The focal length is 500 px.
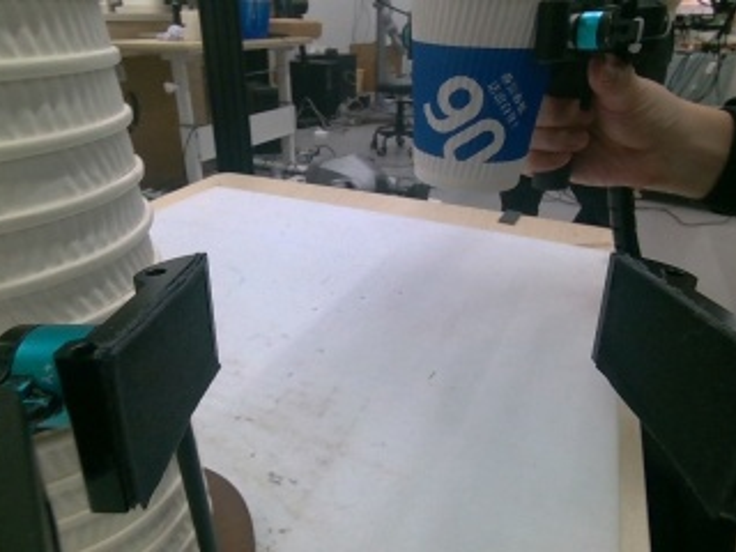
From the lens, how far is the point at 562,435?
0.287 m

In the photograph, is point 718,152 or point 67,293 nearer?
point 67,293

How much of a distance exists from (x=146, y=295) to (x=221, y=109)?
4.743 ft

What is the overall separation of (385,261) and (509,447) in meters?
0.243

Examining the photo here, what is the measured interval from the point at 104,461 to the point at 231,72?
1455mm

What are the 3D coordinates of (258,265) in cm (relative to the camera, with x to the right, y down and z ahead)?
(-10.4, -1.0, 47.2)

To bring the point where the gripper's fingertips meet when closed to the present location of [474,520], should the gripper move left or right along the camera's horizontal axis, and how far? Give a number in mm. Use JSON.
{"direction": "right", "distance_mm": 43}

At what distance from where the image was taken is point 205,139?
2.222 m

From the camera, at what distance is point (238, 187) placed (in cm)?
70.5

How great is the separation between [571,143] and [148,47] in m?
2.225

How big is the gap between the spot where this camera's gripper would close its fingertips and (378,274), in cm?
34.6

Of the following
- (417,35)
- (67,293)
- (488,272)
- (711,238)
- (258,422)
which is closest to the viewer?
(67,293)

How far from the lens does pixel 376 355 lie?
351 millimetres

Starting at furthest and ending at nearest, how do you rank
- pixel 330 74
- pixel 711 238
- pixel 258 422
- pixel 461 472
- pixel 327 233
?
1. pixel 330 74
2. pixel 711 238
3. pixel 327 233
4. pixel 258 422
5. pixel 461 472

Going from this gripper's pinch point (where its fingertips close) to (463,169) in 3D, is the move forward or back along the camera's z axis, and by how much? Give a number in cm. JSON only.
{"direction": "forward", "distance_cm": 13.3}

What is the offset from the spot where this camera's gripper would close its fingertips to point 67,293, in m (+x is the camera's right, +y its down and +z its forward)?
(-0.079, -0.003, 0.003)

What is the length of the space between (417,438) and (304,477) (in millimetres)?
67

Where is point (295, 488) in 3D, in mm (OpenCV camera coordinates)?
(-37, 108, 252)

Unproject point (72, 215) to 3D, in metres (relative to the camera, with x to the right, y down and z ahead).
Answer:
(-0.068, -0.014, 0.112)

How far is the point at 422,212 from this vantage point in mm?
604

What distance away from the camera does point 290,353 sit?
1.153 feet

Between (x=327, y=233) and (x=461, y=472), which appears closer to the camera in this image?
(x=461, y=472)

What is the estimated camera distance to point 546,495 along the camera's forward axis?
251 millimetres

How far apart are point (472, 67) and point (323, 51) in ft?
13.853

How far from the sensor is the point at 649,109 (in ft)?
0.973

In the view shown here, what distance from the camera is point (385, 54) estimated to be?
4.061 meters

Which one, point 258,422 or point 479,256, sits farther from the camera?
point 479,256
